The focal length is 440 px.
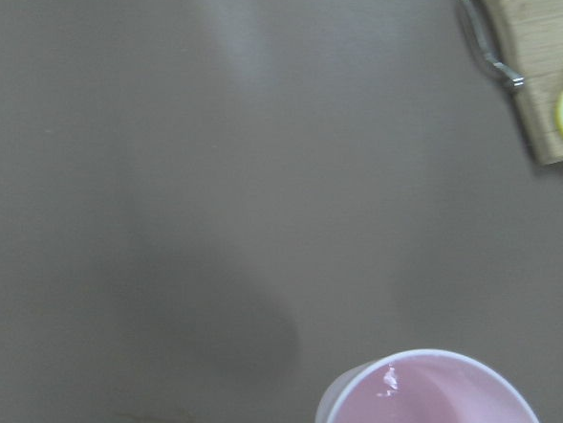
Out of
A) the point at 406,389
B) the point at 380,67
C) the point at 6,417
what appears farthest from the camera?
the point at 380,67

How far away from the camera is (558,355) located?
303 millimetres

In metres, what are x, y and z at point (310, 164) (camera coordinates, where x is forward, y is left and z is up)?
(0.326, -0.021, 0.035)

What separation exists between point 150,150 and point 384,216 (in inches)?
6.90

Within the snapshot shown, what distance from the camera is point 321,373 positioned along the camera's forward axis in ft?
0.96

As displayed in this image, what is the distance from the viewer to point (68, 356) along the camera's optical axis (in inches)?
11.30

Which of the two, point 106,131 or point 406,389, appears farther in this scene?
point 106,131

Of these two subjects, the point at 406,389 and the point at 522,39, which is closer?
the point at 406,389

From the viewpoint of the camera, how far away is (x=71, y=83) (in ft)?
1.09

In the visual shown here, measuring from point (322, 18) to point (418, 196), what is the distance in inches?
6.31

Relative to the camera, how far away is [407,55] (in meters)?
0.35

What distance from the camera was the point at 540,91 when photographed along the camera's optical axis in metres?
0.33

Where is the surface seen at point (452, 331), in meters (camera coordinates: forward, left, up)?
(0.303, -0.118, -0.083)

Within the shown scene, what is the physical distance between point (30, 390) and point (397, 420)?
8.88 inches

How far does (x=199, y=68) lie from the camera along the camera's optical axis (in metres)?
0.34

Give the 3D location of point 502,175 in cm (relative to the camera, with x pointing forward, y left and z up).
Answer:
(33.2, -16.6, 2.7)

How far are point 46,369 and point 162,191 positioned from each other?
0.449ft

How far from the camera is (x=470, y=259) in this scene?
0.32 m

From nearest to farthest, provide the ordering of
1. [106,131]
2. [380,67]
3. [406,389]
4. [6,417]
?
[406,389]
[6,417]
[106,131]
[380,67]

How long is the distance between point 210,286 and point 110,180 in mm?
104

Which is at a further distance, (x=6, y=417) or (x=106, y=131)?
(x=106, y=131)

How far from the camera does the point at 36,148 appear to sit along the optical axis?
31.8cm

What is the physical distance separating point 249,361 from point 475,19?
0.32m
